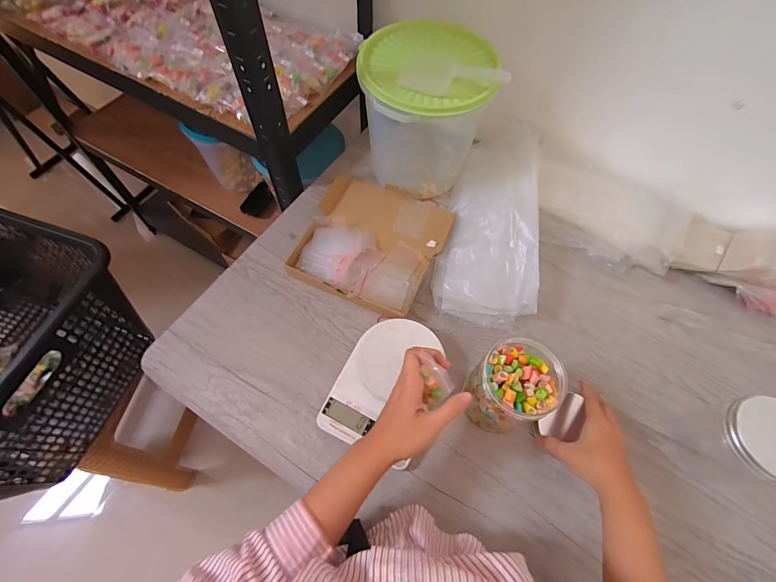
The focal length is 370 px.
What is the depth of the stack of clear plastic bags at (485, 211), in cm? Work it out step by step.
Opposite edges: (491, 136), (491, 327)
Actual span ≈ 31.8 cm
Span in the image = 327 − 136 = 191 px
Depth = focal length × actual span / span in the image = 370 × 31.8 / 191 = 61.6 cm
